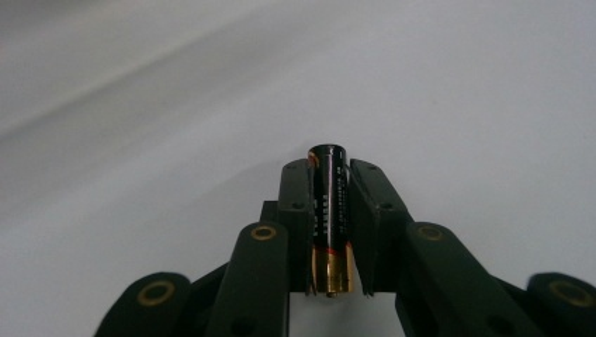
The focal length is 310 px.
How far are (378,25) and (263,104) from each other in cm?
7.0

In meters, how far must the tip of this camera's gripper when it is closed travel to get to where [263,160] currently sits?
0.03

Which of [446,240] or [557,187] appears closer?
[446,240]

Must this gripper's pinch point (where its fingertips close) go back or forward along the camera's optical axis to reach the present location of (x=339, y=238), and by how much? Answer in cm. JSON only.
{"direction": "back", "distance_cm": 2.8}

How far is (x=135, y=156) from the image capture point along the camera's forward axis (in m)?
0.12

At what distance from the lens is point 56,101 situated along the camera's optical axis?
0.12 m

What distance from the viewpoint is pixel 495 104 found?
0.13 m

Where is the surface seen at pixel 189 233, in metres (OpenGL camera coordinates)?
(-0.039, -0.023, -0.109)

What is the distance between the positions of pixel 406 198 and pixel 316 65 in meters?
0.07

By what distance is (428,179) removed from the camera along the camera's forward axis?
0.397 feet

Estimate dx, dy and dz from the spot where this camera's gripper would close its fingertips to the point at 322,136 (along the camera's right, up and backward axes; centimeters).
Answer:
(0.0, 2.0, -1.1)

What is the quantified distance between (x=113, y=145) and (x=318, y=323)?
0.334 feet

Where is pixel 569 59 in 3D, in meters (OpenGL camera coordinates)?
(0.129, 0.052, -0.144)

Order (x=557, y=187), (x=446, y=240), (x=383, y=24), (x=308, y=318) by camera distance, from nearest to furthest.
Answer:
(x=446, y=240)
(x=308, y=318)
(x=557, y=187)
(x=383, y=24)

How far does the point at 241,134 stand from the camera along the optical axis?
4.87 inches

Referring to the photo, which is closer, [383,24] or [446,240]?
[446,240]

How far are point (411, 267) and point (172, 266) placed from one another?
80mm

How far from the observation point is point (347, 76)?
5.32 inches

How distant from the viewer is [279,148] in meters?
0.12

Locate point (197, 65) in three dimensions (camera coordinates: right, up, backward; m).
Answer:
(-0.044, 0.046, -0.134)

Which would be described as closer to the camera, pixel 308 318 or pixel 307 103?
pixel 308 318

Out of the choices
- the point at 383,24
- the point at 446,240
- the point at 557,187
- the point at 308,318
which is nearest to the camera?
the point at 446,240

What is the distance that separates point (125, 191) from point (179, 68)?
0.188 feet

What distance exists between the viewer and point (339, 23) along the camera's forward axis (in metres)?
0.14

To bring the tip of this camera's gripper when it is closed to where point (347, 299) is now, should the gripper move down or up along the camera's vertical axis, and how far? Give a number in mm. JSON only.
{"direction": "down", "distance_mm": 36}

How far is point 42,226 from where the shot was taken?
0.11m

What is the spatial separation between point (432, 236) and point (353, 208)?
0.02m
